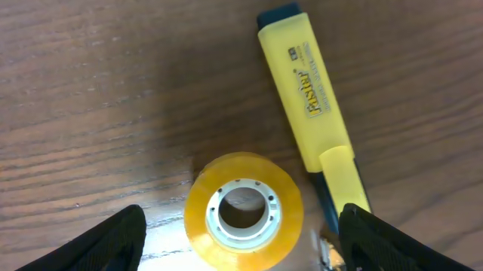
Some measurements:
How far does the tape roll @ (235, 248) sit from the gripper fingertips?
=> 2.6cm from the fingertips.
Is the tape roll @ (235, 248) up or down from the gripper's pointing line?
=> The gripper should go down.
